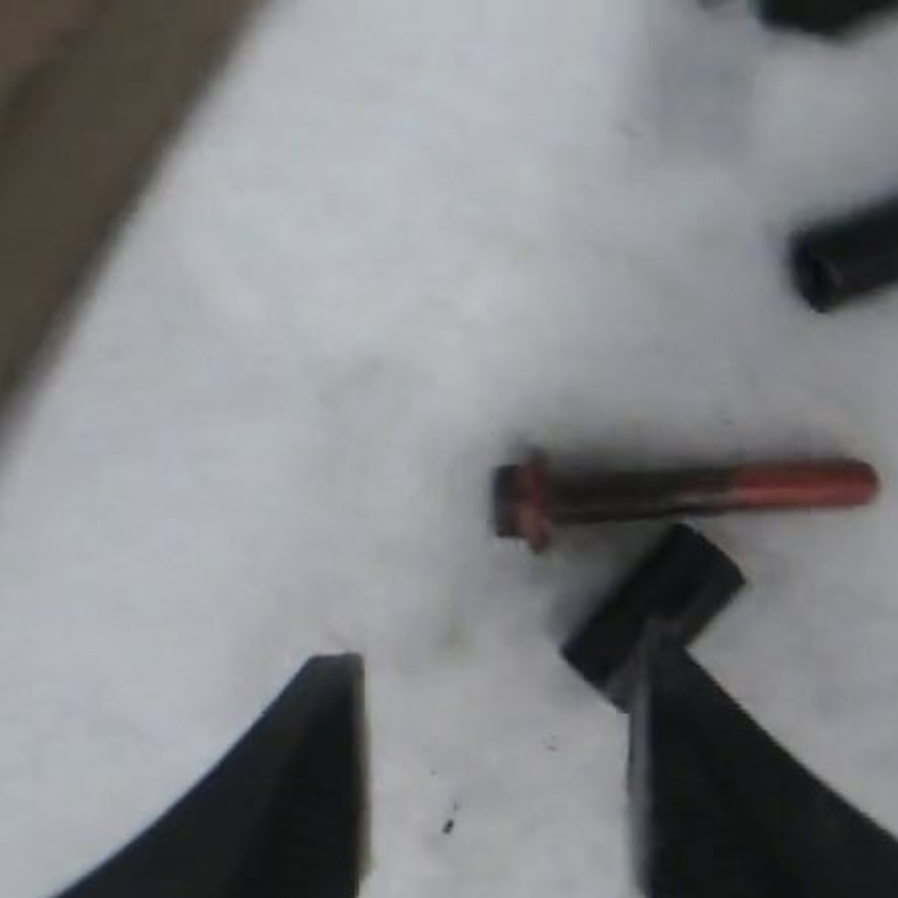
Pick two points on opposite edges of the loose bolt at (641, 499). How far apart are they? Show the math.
Physical span ≈ 7.9 cm
Endpoints: (493, 499), (872, 499)
Span in the image = 872 − 493 = 379 px
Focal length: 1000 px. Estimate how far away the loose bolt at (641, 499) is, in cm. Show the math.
Distance from the camera = focal length × physical span / span in the image = 1000 × 7.9 / 379 = 20.8 cm
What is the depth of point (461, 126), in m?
0.212
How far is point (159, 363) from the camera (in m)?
0.200
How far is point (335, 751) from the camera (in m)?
0.098
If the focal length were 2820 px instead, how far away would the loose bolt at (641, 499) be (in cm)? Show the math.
Distance from the camera = focal length × physical span / span in the image = 2820 × 7.9 / 379 = 58.8 cm
